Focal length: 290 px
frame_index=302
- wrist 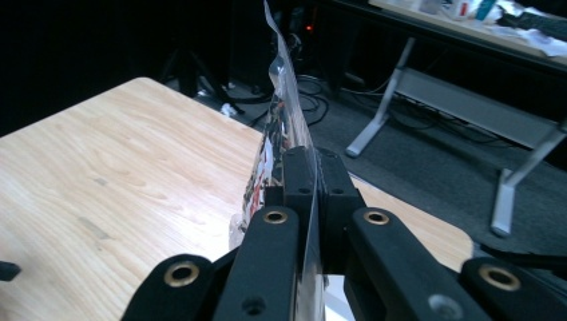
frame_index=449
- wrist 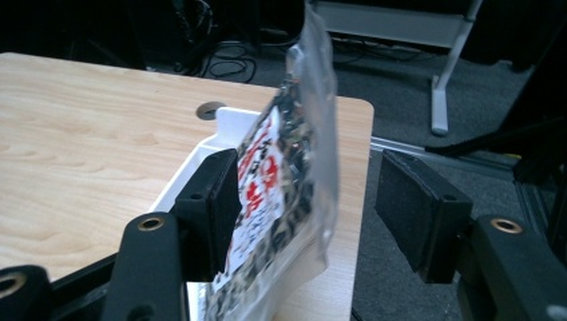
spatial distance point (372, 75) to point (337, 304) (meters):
1.52
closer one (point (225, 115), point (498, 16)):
point (225, 115)
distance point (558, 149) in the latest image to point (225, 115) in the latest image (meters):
1.14
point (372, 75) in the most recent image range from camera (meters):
1.60
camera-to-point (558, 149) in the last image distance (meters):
0.94
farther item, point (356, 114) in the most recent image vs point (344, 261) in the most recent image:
point (356, 114) in the most recent image
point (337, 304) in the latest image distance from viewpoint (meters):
0.27
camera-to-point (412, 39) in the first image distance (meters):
1.31
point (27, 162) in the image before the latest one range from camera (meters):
0.49
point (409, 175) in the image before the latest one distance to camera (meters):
1.41
